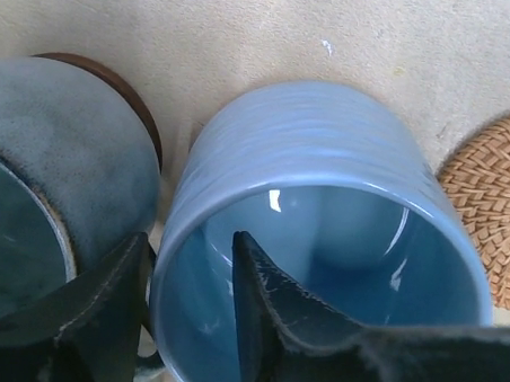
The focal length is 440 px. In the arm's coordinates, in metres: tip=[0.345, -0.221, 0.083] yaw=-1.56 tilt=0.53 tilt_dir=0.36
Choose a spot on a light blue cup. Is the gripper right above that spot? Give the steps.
Light blue cup: pixel (307, 166)
Going straight down, the gripper lands at: (190, 243)
Gap right in the image ≈ 0.035 m
Gap up in the image ≈ 0.039 m
Image right, in the arm's axes = (cos(yaw), sin(yaw)) = (cos(-1.56), sin(-1.56)) = (0.011, -1.000)
Image up, in the arm's axes = (-sin(yaw), cos(yaw)) = (1.000, 0.011)
Move = gap right × image right + gap up × image up = 0.035 × (0.011, -1.000) + 0.039 × (1.000, 0.011) = (0.039, -0.035) m
New position = tip + move = (0.345, -0.221) + (0.039, -0.035) = (0.384, -0.256) m
Distance to move = √(0.039² + (-0.035)²) = 0.052 m
Lined up (within 0.02 m)? 0.052 ≥ 0.02, so no
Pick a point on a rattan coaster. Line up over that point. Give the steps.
Rattan coaster: pixel (506, 181)
Going straight down, the gripper lands at: (190, 243)
Gap right in the image ≈ 0.121 m
Gap up in the image ≈ 0.008 m
Image right, in the arm's axes = (cos(yaw), sin(yaw)) = (cos(-1.56), sin(-1.56)) = (0.011, -1.000)
Image up, in the arm's axes = (-sin(yaw), cos(yaw)) = (1.000, 0.011)
Move = gap right × image right + gap up × image up = 0.121 × (0.011, -1.000) + 0.008 × (1.000, 0.011) = (0.009, -0.121) m
New position = tip + move = (0.345, -0.221) + (0.009, -0.121) = (0.354, -0.342) m
Distance to move = √(0.009² + (-0.121)²) = 0.121 m
Lined up to begin with (within 0.02 m)? 0.121 ≥ 0.02, so no
